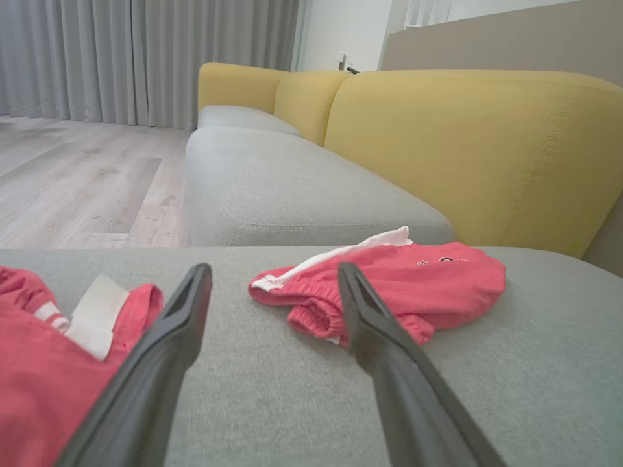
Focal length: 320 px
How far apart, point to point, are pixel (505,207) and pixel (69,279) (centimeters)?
roughly 78.9 centimetres
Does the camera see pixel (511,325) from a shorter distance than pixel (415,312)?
no
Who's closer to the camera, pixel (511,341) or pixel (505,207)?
pixel (511,341)
